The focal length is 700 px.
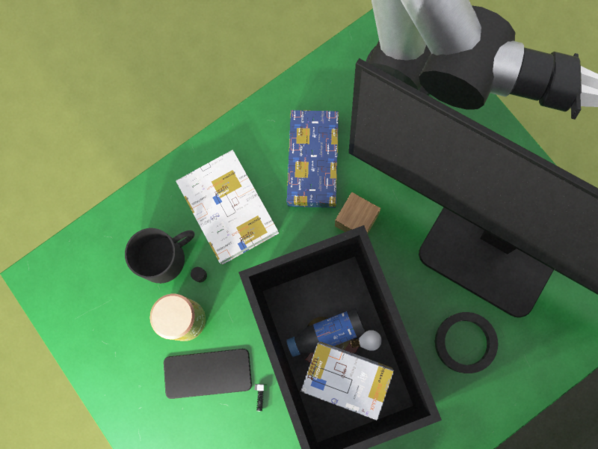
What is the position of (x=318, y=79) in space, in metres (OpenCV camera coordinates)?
(0.038, -0.274, 1.330)

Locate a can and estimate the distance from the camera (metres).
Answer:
(177, 317), 1.145 metres

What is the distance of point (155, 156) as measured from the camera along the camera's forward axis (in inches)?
79.63

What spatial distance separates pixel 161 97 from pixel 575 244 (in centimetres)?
139.8

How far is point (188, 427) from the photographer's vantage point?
3.996 ft

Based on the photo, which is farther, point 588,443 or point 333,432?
point 588,443

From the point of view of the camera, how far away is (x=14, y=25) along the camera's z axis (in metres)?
2.123

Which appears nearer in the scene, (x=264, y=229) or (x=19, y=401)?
(x=264, y=229)

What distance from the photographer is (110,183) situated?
2013 millimetres

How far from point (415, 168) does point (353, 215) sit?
0.189 metres

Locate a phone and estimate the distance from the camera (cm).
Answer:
(207,373), 122.6 cm

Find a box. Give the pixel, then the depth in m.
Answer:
[312, 159], 1.262 m

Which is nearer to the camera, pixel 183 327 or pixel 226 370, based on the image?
pixel 183 327

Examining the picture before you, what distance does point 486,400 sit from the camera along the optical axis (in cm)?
120.4

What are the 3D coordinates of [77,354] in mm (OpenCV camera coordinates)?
(-395, 231, 1251)

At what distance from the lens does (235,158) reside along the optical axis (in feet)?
4.191

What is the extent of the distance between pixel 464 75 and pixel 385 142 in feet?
0.482

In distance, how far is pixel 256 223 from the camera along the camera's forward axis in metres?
1.252

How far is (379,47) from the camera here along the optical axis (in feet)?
3.921

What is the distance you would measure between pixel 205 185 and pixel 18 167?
1.006 metres
